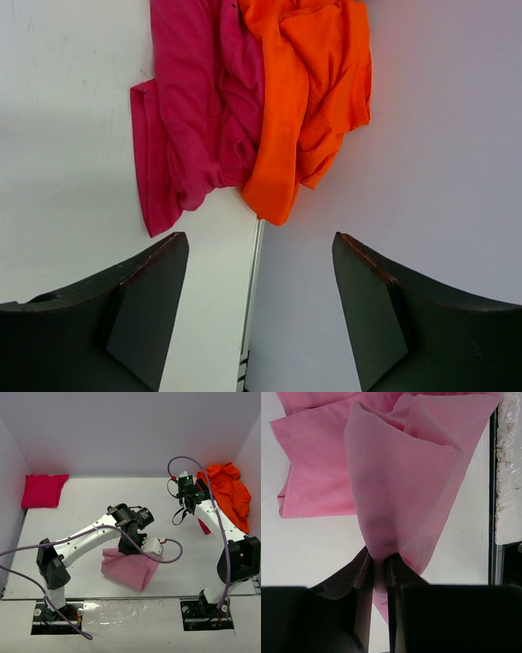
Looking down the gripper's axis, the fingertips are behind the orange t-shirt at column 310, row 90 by 24.3 cm.
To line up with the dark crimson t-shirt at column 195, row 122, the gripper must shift left.
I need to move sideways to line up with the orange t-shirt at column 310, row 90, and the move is 5.7 cm right.
